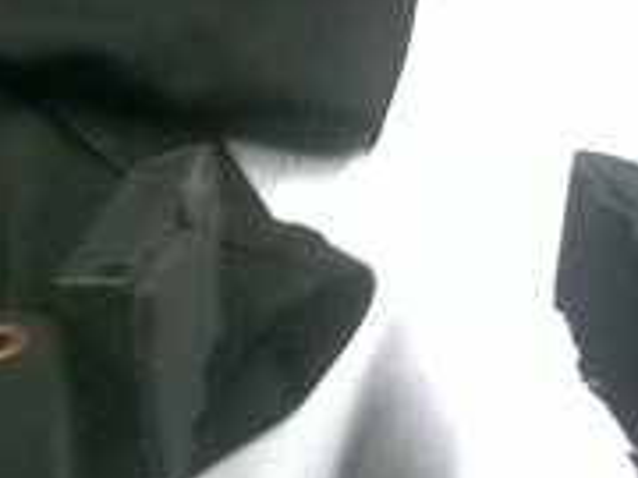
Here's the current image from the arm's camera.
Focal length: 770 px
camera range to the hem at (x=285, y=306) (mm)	122
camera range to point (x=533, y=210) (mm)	158
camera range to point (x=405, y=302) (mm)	146
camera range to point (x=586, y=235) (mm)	96
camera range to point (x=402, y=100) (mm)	169
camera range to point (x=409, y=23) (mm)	179
